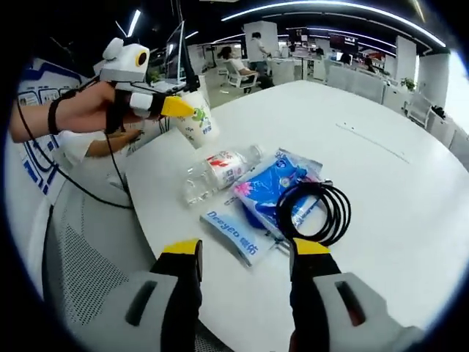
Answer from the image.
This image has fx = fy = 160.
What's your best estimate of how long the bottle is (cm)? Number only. 16.4
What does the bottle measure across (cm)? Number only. 5.9
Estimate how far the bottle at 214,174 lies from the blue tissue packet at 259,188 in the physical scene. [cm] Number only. 7.7
